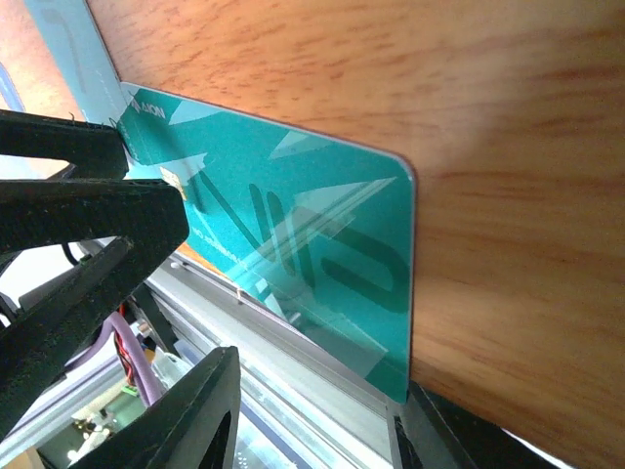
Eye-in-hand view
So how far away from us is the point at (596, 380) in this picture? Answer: It's roughly 41 mm from the lens.
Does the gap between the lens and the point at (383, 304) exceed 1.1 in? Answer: Yep.
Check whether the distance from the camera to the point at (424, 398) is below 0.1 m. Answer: Yep.
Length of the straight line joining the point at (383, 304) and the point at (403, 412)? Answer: roughly 33 mm
